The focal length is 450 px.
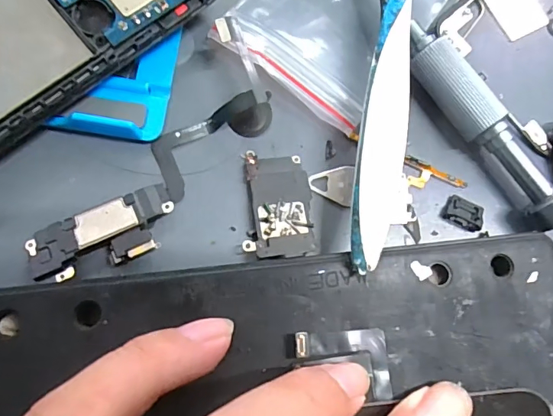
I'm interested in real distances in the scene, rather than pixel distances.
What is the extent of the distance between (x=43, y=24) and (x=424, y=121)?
0.129 metres

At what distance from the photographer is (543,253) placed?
13.9 cm

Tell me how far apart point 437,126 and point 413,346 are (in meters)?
0.079

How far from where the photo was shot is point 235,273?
12.8 cm

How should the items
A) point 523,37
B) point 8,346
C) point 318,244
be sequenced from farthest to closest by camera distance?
1. point 523,37
2. point 318,244
3. point 8,346

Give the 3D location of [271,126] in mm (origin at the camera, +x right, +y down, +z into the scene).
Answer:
(-2, -28, 158)

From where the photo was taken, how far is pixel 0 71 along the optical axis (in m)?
0.136

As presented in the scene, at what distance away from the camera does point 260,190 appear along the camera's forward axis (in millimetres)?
146

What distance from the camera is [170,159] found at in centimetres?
15.0

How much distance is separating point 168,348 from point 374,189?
7.1 centimetres

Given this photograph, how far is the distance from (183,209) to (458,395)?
0.096 metres

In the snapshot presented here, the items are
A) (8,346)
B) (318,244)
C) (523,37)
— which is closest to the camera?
(8,346)

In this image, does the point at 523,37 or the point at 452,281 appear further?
the point at 523,37

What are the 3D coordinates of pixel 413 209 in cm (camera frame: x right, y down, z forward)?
(4.7, 0.0, 15.5)

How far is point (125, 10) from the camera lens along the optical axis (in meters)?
0.140

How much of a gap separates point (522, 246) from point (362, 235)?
0.053m

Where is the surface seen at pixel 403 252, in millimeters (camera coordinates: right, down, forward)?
(38, 13, 135)

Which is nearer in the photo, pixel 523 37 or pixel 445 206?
pixel 445 206

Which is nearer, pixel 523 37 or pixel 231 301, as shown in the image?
pixel 231 301

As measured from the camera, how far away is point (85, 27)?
139mm

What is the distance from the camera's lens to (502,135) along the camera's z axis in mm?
153

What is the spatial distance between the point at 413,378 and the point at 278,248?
0.053m

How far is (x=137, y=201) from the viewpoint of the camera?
141mm
